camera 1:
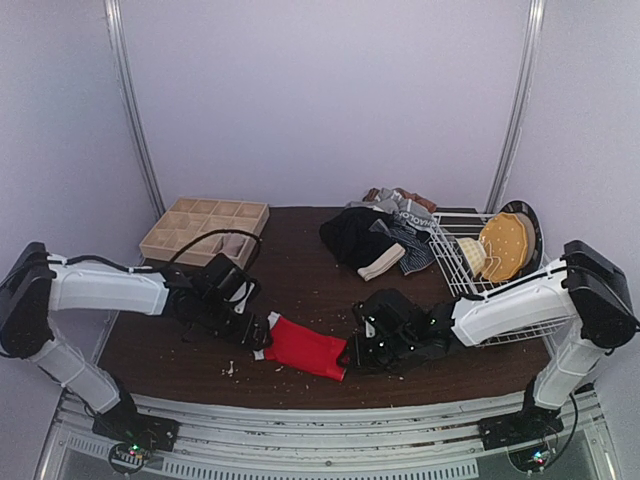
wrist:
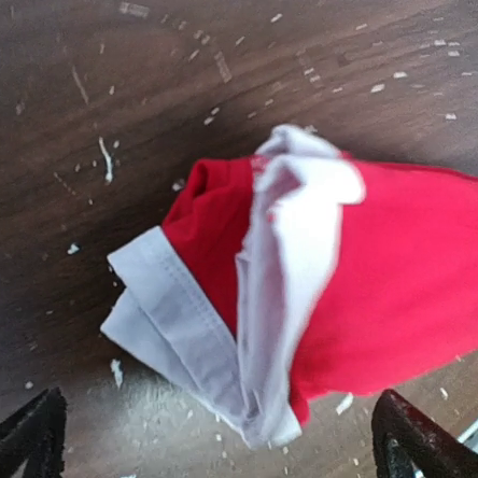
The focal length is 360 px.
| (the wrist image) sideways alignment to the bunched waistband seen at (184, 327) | left 1.1 centimetres |
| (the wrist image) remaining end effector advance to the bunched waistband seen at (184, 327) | 2.4 centimetres |
